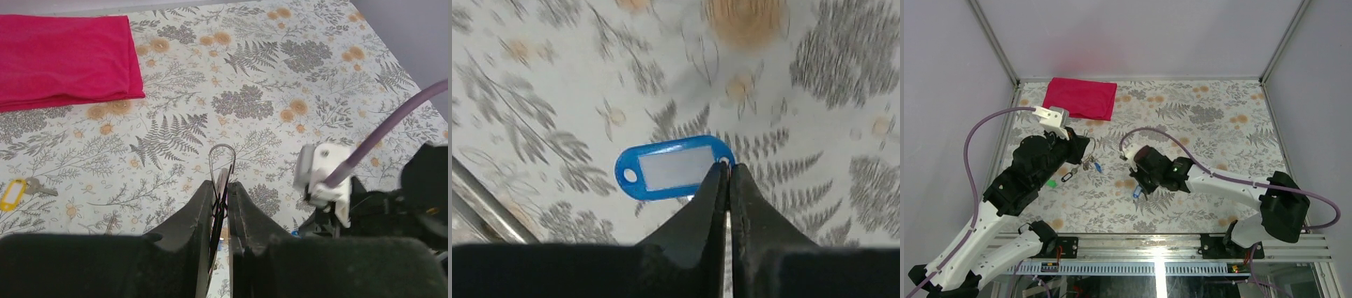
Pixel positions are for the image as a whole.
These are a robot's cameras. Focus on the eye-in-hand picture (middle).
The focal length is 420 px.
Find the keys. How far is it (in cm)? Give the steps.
Position in the image: (674, 167)
Opposite edges: (670, 141), (680, 197)
Span in the image = √((680 - 670)² + (197 - 141)²) = 57 px
True span ≈ 2.2 cm
Depth = focal length × true span / span in the image = 420 × 2.2 / 57 = 16.2 cm
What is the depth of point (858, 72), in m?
0.220
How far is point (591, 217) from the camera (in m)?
0.245
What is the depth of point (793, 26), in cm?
21.6
